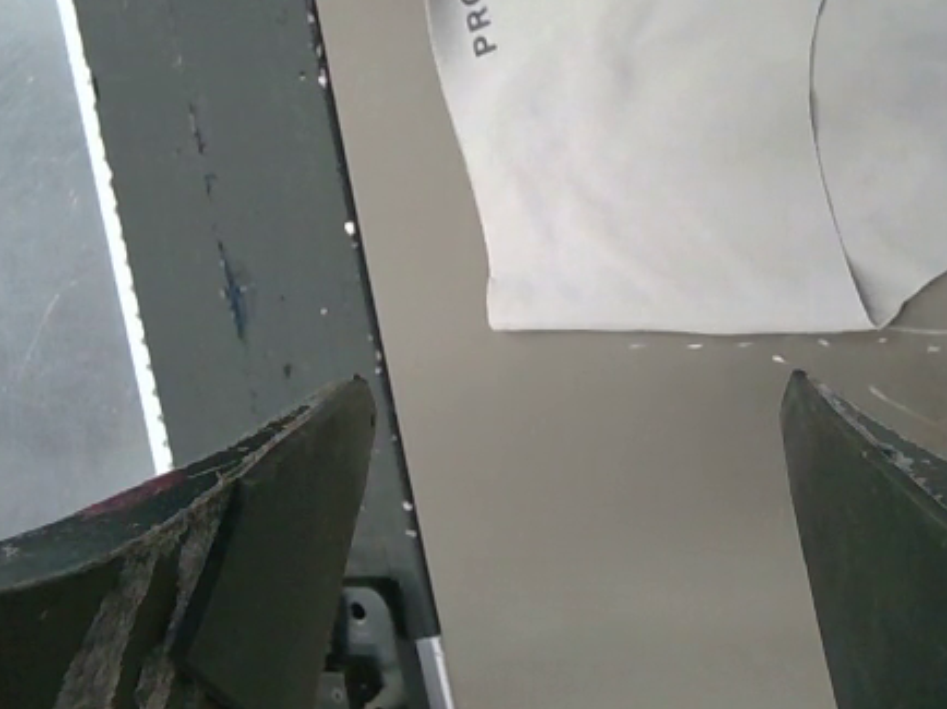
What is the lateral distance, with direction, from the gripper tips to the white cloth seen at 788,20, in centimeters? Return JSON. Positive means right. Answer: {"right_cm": 5.6}
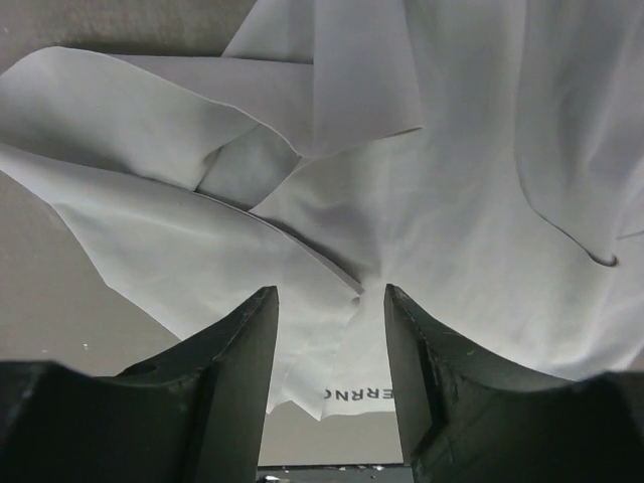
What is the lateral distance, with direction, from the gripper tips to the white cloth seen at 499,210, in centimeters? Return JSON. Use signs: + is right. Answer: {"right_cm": 6.6}
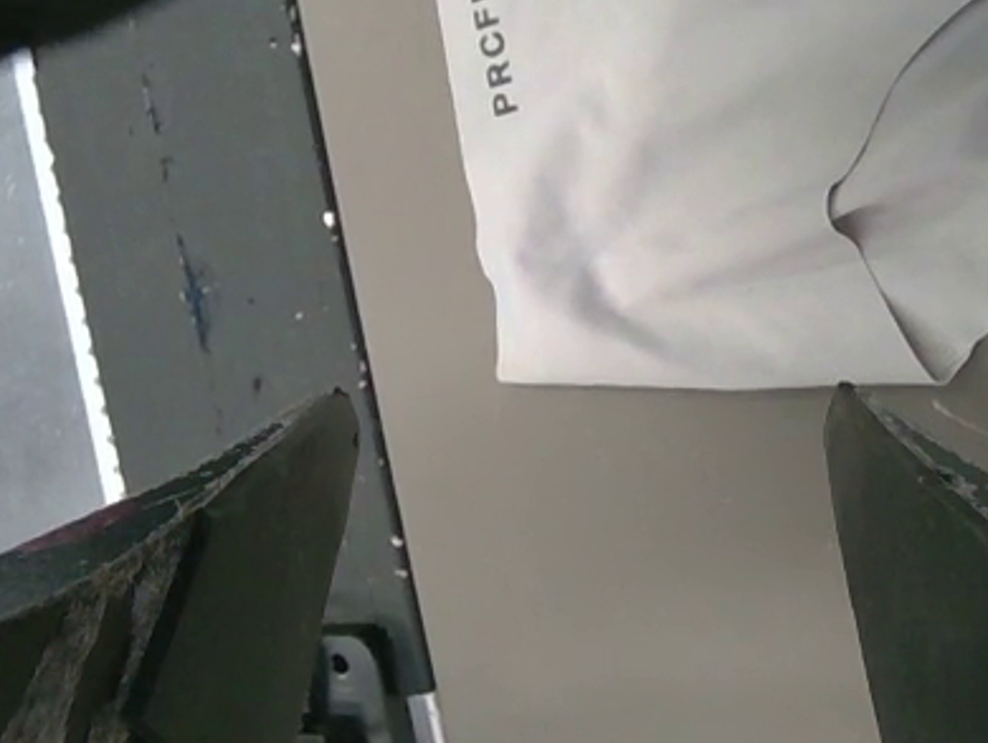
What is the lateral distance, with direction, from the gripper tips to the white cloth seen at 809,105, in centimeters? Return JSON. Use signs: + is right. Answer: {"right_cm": 5.1}
